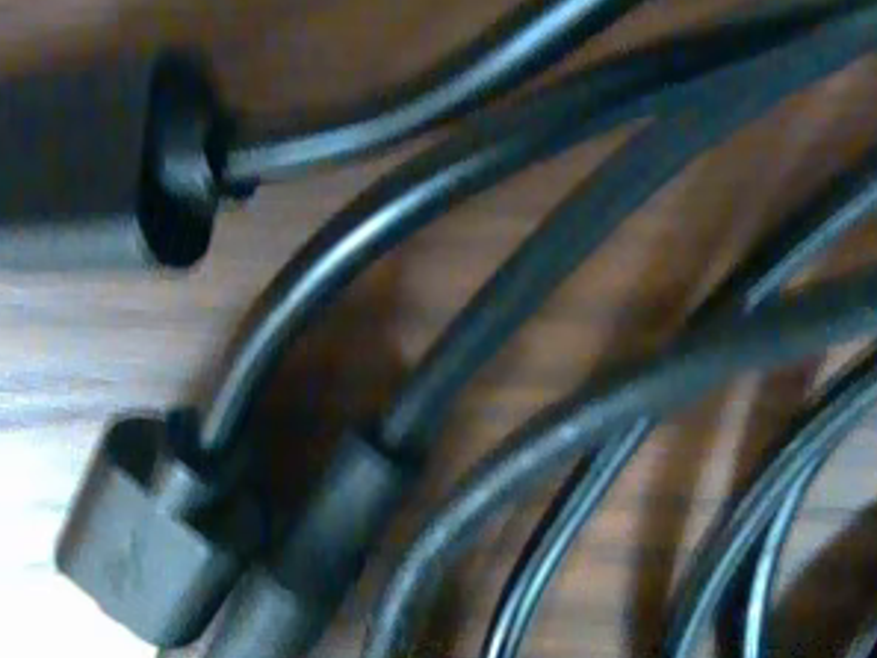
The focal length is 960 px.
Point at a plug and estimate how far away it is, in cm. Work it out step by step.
Position in the image: (54, 166)
Opposite edges: (45, 72), (51, 269)
Span in pixels = sqrt((51 - 45)**2 + (269 - 72)**2) = 197 px
Physical span ~ 1.5 cm
Depth = focal length * physical span / span in pixels = 960 * 1.5 / 197 = 7.3 cm
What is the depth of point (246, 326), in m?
0.07
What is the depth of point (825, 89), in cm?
6.9
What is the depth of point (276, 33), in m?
0.07
